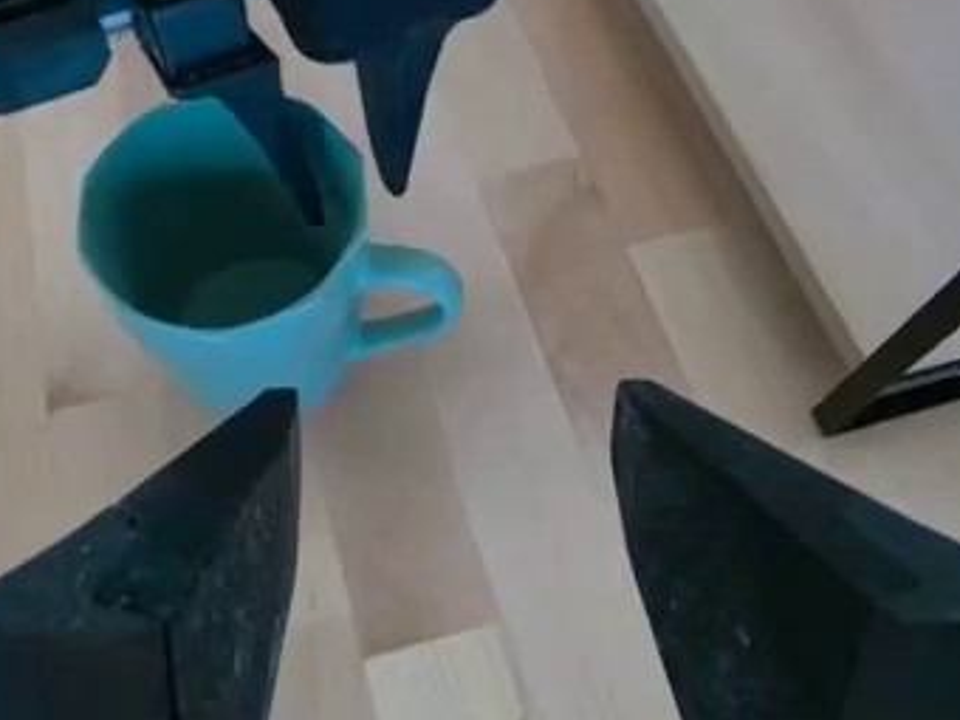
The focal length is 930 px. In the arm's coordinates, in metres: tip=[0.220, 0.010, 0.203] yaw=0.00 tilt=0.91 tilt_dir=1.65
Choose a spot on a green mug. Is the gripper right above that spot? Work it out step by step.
Green mug: pixel (224, 283)
Spot straight below the gripper: (473, 694)
Error right in the picture ≈ -0.089 m
Error up in the picture ≈ 0.146 m
Picture right, in the arm's axes = (cos(yaw), sin(yaw)) = (cos(0.00), sin(0.00)) = (1.000, 0.000)
Picture up, in the arm's axes = (-sin(yaw), cos(yaw)) = (0.000, 1.000)
Move = error right × picture right + error up × picture up = -0.089 × (1.000, 0.000) + 0.146 × (0.000, 1.000) = (-0.089, 0.146) m
New position = tip + move = (0.220, 0.010) + (-0.089, 0.146) = (0.131, 0.156) m
Distance to move = √((-0.089)² + 0.146²) = 0.171 m
Lined up (within 0.02 m)? 0.171 ≥ 0.02, so no
